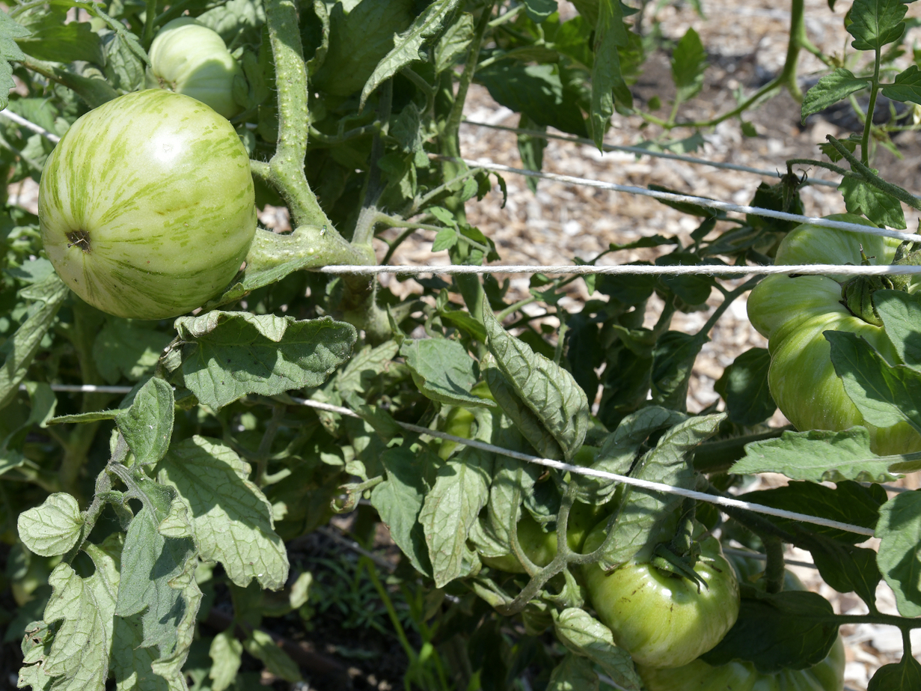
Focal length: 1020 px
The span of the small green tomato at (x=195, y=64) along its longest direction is 4 cm.
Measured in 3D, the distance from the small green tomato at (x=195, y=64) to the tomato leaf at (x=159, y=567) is 20 cm.
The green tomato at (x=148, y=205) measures 7 cm across.
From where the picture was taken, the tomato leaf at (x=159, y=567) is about 31 cm away.
